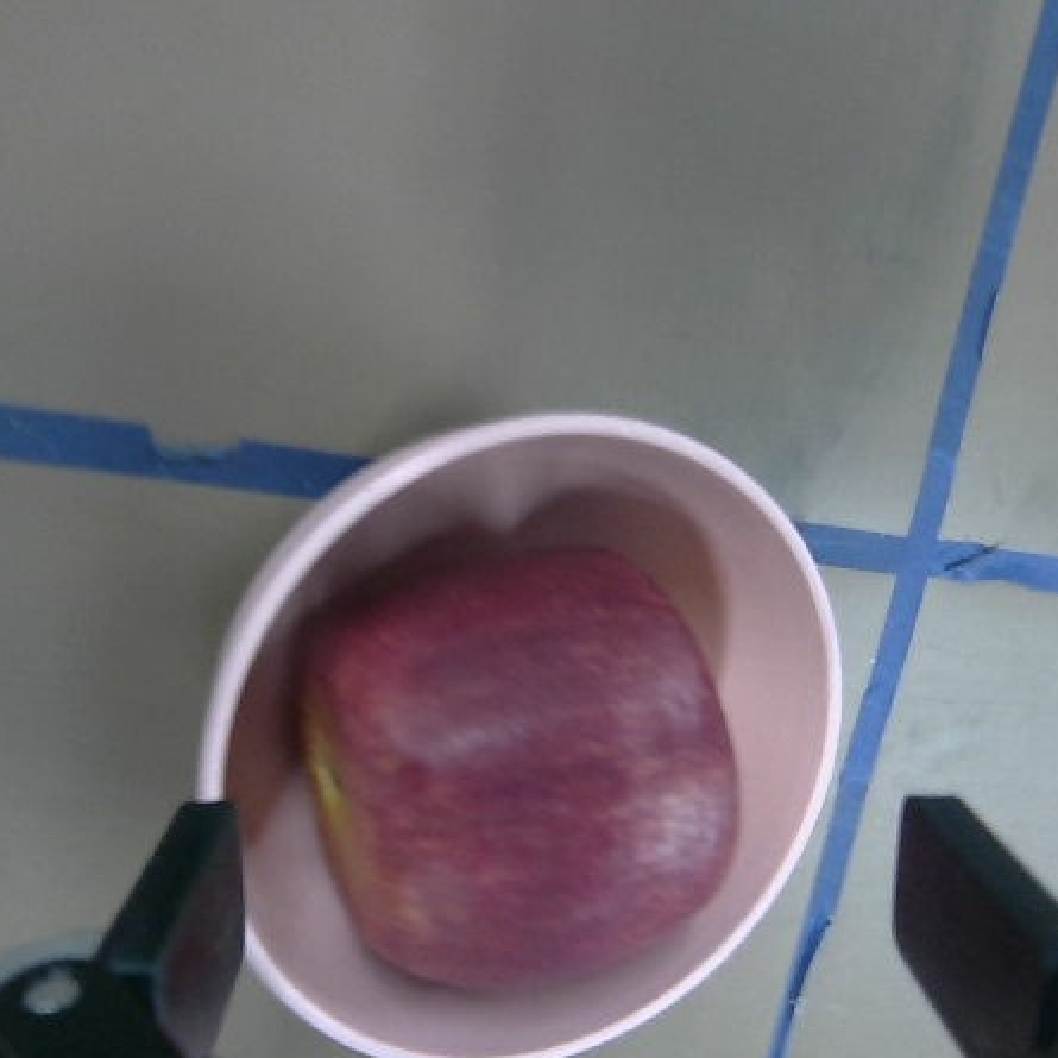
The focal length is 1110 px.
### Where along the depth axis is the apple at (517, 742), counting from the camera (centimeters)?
It's roughly 18.7 centimeters from the lens.

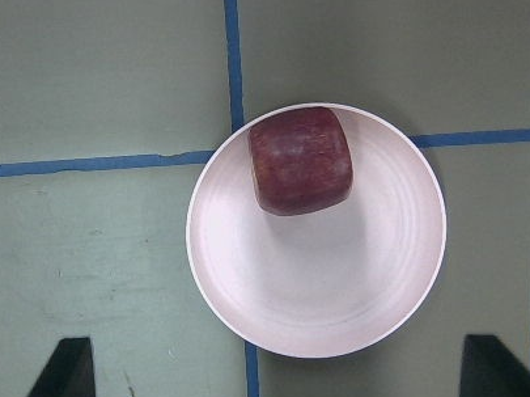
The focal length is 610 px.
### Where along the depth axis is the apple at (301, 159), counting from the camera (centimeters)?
It's roughly 39.7 centimeters from the lens.

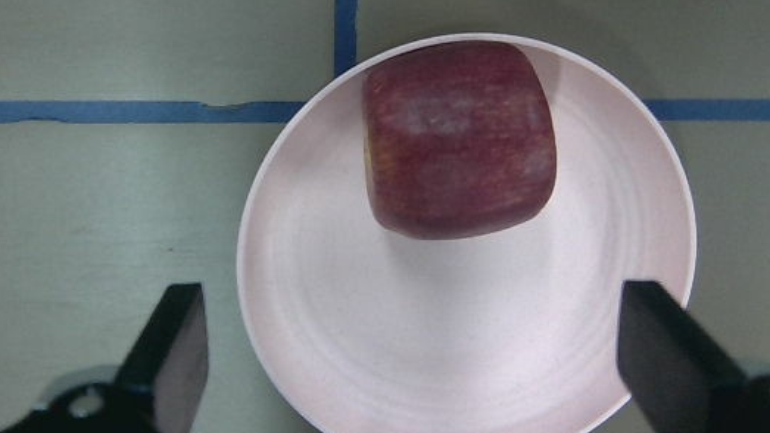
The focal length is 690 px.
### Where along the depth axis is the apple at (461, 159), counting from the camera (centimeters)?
It's roughly 22.7 centimeters from the lens.

